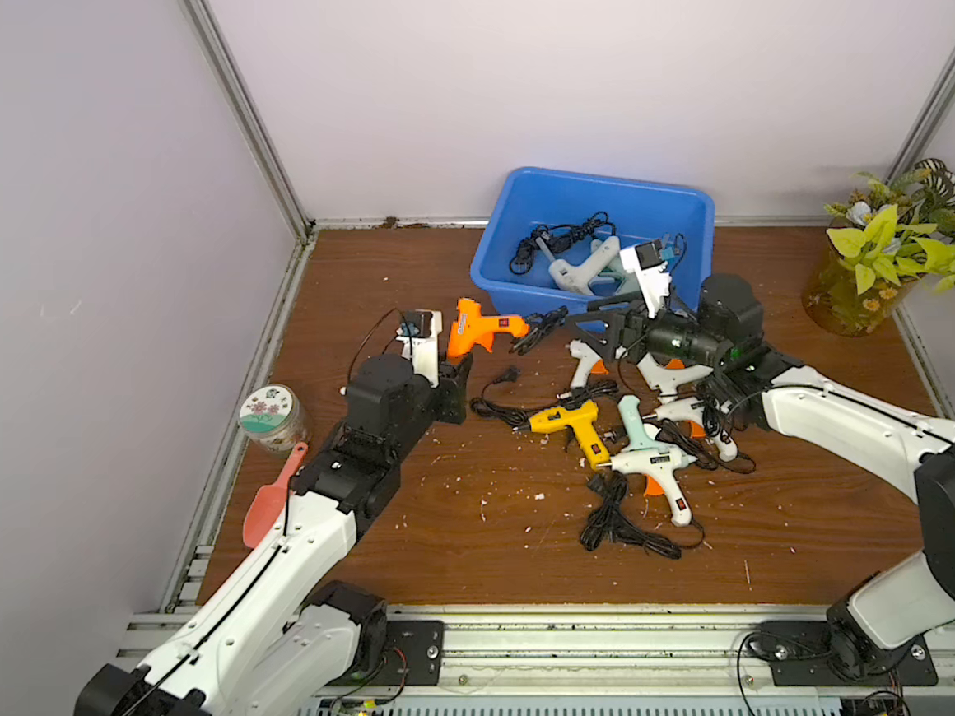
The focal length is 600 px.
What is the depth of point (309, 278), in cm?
118.4
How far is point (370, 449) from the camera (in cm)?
61.5
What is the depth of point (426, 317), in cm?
71.1
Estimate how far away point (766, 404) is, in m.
0.628
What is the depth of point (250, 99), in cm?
104.5
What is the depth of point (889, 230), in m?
0.866
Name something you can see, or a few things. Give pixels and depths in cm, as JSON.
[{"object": "large white glue gun", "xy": [579, 277], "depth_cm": 111.0}, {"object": "mint glue gun", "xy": [638, 437], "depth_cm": 91.3}, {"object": "yellow glue gun", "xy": [581, 416], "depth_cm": 94.1}, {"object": "coiled black cord", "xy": [611, 485], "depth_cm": 87.0}, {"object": "potted green plant", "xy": [899, 235], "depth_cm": 95.2}, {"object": "glass jar floral lid", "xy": [272, 415], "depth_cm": 88.1}]
